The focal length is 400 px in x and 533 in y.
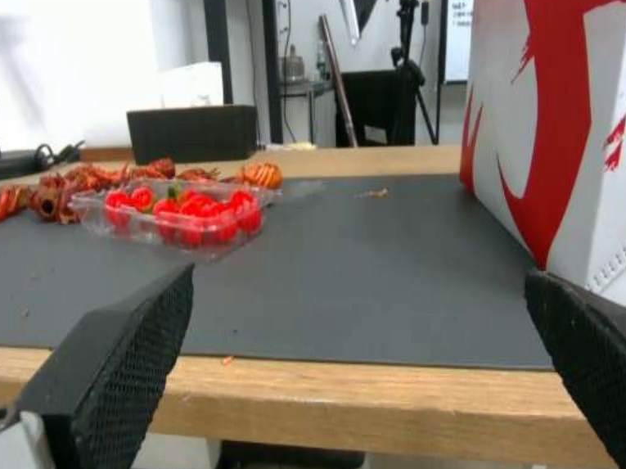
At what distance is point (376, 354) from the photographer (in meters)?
0.21

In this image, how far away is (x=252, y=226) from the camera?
1.253 feet

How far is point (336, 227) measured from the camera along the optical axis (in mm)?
397

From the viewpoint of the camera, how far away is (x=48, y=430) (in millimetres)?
68

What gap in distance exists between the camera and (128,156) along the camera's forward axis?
860 millimetres

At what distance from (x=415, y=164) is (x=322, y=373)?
492 mm

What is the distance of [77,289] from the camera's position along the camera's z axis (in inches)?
12.49

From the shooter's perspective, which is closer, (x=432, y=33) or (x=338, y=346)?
(x=338, y=346)

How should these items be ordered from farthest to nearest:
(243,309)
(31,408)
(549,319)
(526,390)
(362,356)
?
(243,309) → (362,356) → (526,390) → (549,319) → (31,408)

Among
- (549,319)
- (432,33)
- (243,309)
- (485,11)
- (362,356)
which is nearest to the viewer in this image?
(549,319)

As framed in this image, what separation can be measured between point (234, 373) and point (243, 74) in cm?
107.2

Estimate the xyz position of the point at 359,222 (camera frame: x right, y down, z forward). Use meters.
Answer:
(0.048, -0.009, 0.408)

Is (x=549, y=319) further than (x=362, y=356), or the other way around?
(x=362, y=356)

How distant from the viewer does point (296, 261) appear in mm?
330

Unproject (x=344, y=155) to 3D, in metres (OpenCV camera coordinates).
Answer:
(0.059, -0.109, 0.753)

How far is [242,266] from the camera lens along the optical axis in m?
0.33

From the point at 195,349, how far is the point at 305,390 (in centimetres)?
7.4

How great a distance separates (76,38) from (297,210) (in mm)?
685

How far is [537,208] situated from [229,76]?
0.85 metres

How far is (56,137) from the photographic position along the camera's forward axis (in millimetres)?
921

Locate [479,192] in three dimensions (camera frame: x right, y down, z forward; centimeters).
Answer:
(17.6, -3.2, 41.5)

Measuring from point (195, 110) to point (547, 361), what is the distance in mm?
689

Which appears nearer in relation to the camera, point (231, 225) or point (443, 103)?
point (231, 225)
